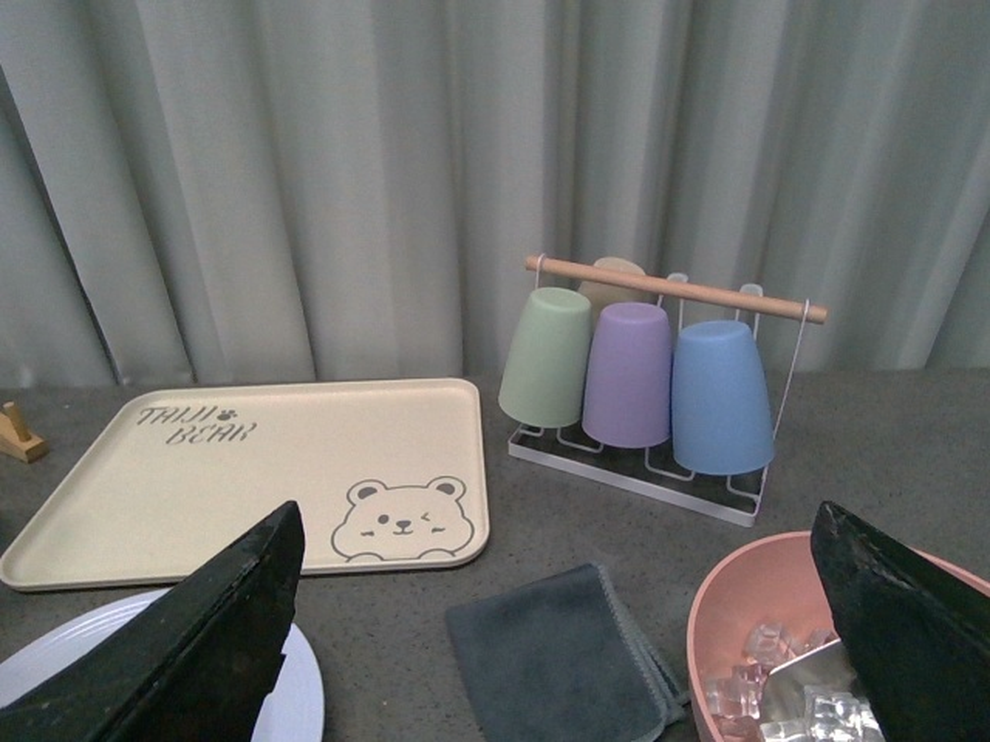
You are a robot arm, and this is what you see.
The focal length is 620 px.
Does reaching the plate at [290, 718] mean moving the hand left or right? left
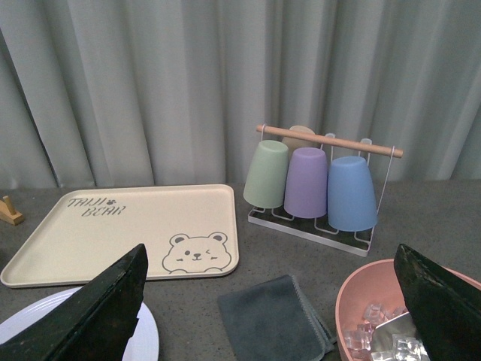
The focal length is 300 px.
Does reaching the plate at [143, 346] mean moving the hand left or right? left
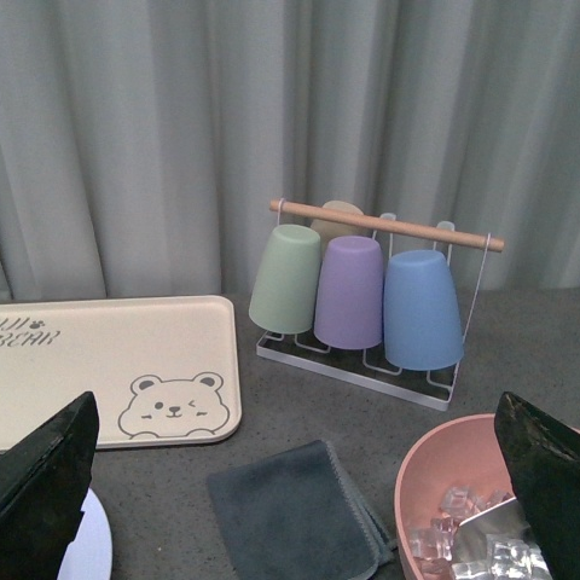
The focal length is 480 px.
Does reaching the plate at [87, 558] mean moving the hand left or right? left
